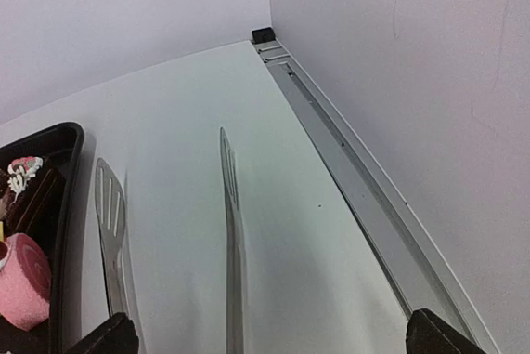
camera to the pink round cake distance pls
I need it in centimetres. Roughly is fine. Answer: 14
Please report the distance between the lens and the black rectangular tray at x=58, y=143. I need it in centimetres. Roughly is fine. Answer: 28
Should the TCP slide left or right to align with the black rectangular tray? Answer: left
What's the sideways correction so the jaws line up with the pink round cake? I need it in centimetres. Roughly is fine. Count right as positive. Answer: -15
